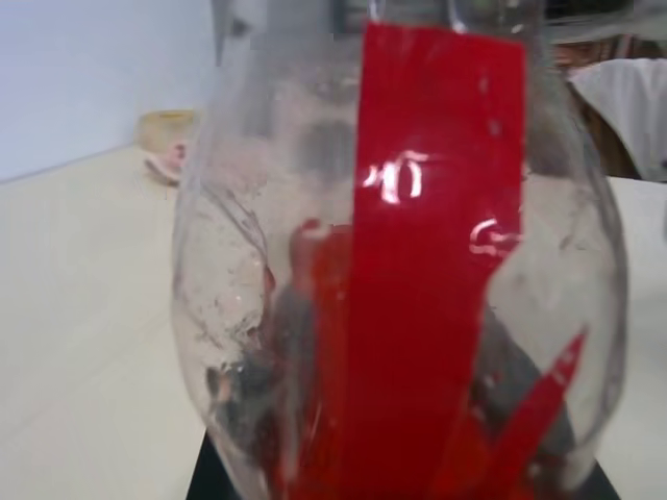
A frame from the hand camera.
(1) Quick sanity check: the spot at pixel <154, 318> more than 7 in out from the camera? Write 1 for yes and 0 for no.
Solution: 1
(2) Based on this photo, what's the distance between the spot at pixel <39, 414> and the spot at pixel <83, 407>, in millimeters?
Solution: 25 mm
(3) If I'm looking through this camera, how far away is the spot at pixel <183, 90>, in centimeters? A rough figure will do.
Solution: 83 cm
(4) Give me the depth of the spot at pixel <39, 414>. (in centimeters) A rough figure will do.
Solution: 24 cm
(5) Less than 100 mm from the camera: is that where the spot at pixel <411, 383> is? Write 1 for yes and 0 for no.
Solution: 1
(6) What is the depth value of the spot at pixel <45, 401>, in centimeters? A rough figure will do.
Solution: 25 cm
